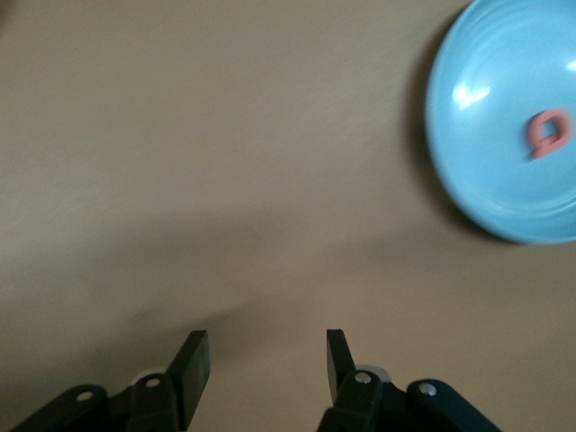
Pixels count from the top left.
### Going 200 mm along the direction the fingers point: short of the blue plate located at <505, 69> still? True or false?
False.

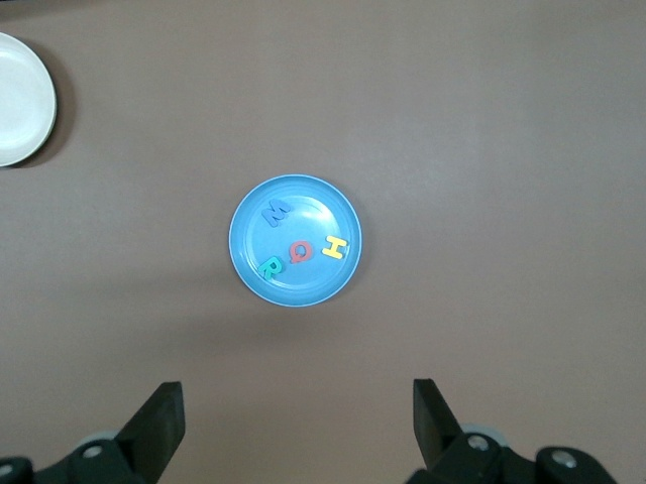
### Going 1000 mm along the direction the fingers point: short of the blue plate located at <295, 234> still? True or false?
False.

